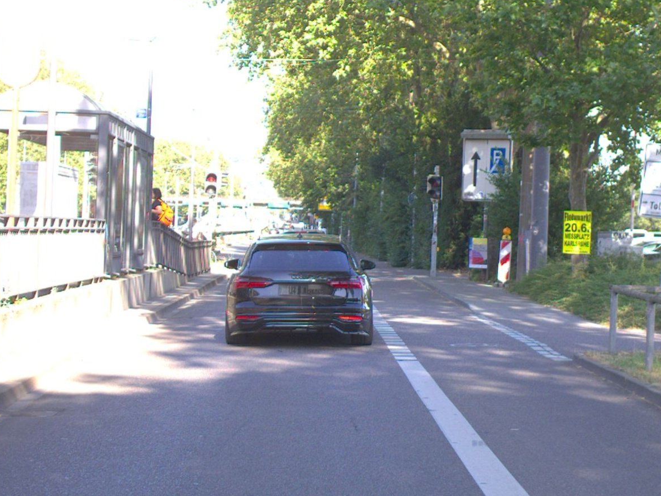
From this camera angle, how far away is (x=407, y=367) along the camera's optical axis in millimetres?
20448

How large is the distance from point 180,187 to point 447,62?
2246 centimetres

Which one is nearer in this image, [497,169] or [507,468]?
[507,468]

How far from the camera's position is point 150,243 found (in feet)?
113

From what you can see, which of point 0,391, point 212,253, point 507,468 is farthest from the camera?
point 212,253

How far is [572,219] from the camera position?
168 feet

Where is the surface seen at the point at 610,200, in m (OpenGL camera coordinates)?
(7.40, 1.25, -50.99)

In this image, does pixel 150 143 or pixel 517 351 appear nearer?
pixel 517 351

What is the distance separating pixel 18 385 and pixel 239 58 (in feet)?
136

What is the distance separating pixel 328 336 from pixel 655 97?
1344 cm

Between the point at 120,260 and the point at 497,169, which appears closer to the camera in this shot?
the point at 120,260

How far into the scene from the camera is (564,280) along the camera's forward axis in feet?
139

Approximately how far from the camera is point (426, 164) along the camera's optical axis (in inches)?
2804

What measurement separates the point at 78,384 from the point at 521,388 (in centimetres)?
413

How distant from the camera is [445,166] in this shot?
69.2 metres

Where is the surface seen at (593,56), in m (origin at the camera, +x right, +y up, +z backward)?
(6.27, 4.54, -46.13)

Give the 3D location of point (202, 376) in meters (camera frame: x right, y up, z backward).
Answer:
(-1.25, -1.25, -18.86)

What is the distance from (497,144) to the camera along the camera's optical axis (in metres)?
55.0

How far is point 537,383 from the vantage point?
18655 millimetres

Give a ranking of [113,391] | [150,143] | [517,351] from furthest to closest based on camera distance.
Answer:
[150,143]
[517,351]
[113,391]

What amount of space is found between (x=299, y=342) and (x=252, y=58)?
33.7 m

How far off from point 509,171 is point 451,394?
37.9 metres

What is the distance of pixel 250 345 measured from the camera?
77.2ft
